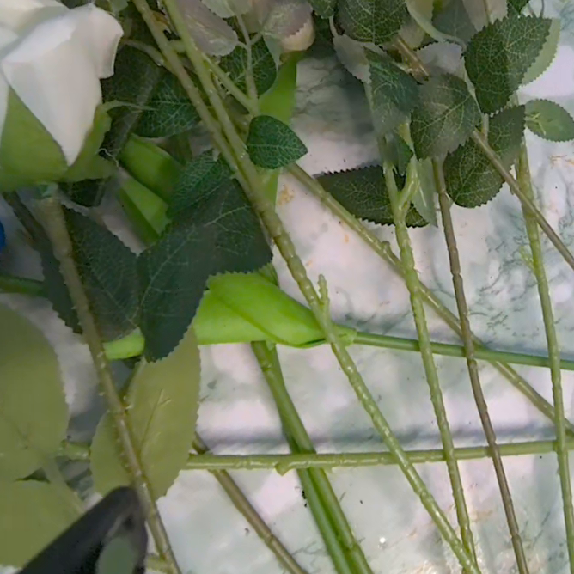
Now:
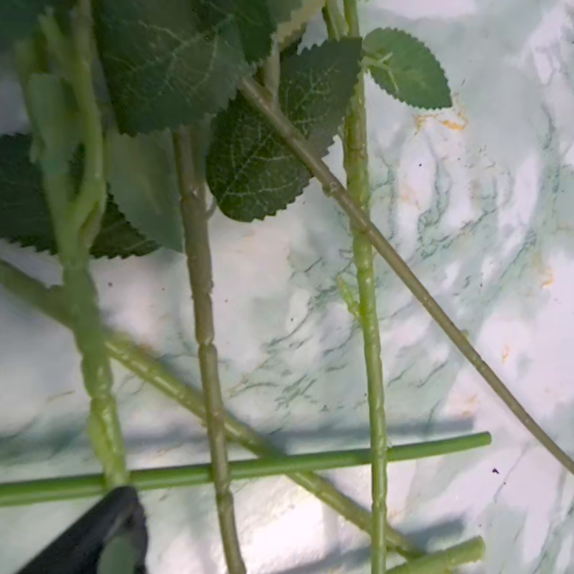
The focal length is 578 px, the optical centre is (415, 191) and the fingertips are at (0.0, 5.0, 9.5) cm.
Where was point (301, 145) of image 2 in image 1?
[499, 163]
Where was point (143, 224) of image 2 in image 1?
[421, 210]
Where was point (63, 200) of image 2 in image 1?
[396, 191]
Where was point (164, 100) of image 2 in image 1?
[441, 140]
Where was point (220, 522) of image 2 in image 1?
[472, 385]
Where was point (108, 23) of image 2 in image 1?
[418, 104]
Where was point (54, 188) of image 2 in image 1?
[391, 186]
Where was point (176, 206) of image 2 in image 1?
[435, 200]
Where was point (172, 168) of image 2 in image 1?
[431, 180]
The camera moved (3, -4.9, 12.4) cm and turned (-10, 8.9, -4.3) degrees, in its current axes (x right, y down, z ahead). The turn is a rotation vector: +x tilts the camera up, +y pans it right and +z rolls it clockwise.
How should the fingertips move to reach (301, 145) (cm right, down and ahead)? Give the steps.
Same point in image 1: (499, 163)
Lens distortion: small
Corrected for the turn = (499, 163) rotated by (10, -8.9, 4.3) degrees = (415, 64)
Shift in x = 415 - 301 = 114 px
Pixels from centre = 415 - 415 = 0 px
Depth = (focal length * move right - pixels from centre * move ahead) / shift = (578 * 3 - 0 * 12.4) / 114 = (1734 - 0) / 114 = 1734 / 114 = 15.2 cm
Right of the camera = (x - centre x) * depth / focal length = (301 - 415) * 15.2 / 578 = -3.0 cm
Down from the camera = (y - centre y) * depth / focal length = (145 - 191) * 15.2 / 578 = -1.2 cm
From the fingertips = (right, down, depth) - fingertips = (-3.0, -1.2, 15.2) - (0.0, 5.0, 9.5) = (-3.0, -6.2, 5.7) cm
Between the fingers? no
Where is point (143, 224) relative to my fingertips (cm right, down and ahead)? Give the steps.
Same point in image 1: (421, 210)
Lens distortion: small
Corrected for the turn = (421, 210) rotated by (10, -8.9, 4.3) degrees = (332, 105)
Shift in x = 332 - 143 = 189 px
Pixels from centre = 332 - 415 = -83 px
Depth = (focal length * move right - pixels from centre * move ahead) / shift = (578 * 3 - (-83) * 12.4) / 189 = (1734 - (-1029.2)) / 189 = 2763.2 / 189 = 14.6 cm
Right of the camera = (x - centre x) * depth / focal length = (143 - 415) * 14.6 / 578 = -6.9 cm
Down from the camera = (y - centre y) * depth / focal length = (224 - 191) * 14.6 / 578 = 0.8 cm
From the fingertips = (right, down, depth) - fingertips = (-6.9, 0.8, 14.6) - (0.0, 5.0, 9.5) = (-6.9, -4.2, 5.1) cm
Between the fingers? no
